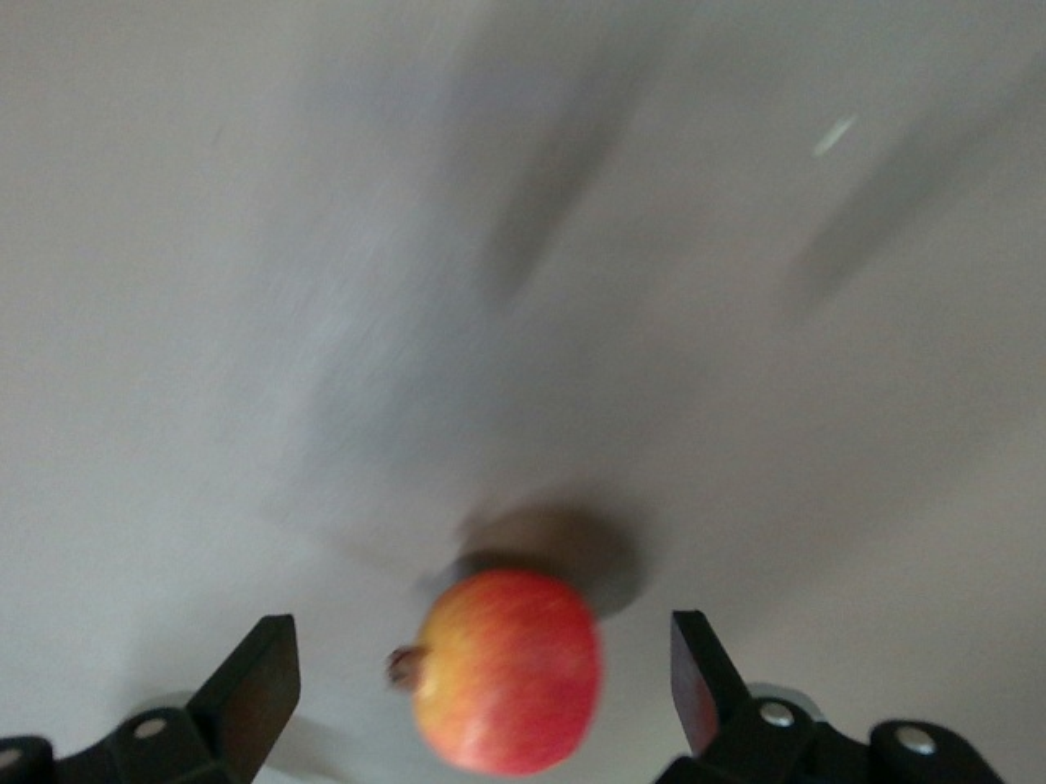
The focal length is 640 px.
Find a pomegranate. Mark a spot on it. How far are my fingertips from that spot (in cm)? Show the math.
Where the fingertips would meet: pixel (485, 624), depth ≈ 16.4 cm
Pomegranate: pixel (502, 668), depth ≈ 22.5 cm
Ahead = object depth - fingertip depth = 22.5 - 16.4 = 6.1 cm
Right of the fingertips ≈ 0.2 cm
Down from the fingertips ≈ 3.8 cm
Total distance = √(ahead² + right² + down²) = √(6.1² + 0.2² + 3.8²) = 7.2 cm
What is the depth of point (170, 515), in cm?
27.7
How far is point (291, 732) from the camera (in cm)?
37.7
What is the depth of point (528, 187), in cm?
18.2
